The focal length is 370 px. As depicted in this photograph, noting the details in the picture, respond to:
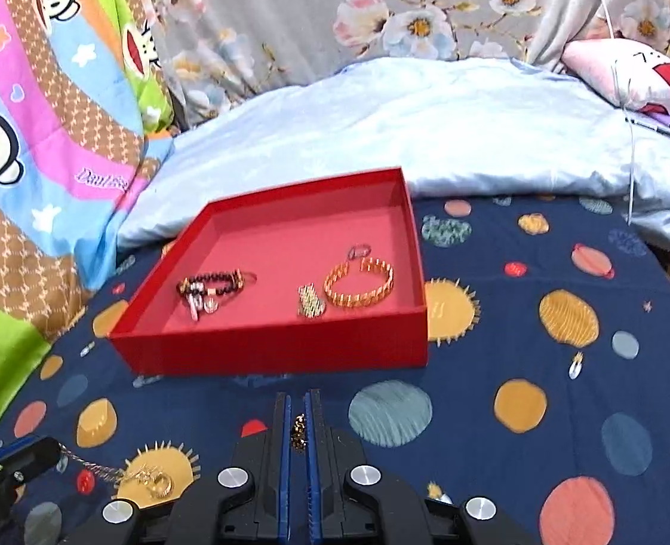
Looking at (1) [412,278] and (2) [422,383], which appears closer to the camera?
(2) [422,383]

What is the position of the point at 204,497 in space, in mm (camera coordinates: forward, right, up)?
(63, -27, -46)

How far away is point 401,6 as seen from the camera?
878 millimetres

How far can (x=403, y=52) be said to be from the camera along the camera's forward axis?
99.8cm

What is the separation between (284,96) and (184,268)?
0.828 meters

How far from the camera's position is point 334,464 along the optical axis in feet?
0.270

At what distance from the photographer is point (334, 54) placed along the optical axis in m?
1.021

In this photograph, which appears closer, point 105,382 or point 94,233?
point 105,382

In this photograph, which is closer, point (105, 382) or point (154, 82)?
point (105, 382)

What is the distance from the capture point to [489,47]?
0.925 m

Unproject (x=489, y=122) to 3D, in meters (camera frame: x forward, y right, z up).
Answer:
(0.565, 0.269, 0.262)

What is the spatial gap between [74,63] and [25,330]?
668mm

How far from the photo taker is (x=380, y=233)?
382 millimetres

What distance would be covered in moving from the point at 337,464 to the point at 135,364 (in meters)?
0.249

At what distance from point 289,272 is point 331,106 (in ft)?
2.115

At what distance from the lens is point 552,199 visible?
15.28 inches

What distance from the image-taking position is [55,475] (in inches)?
7.77

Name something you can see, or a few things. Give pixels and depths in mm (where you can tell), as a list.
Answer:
- red tray (272,351): 236 mm
- planet-print bedspread (564,388): 194 mm
- gold ring (157,484)
- dark beaded bracelet (216,286)
- gold link bracelet (359,286)
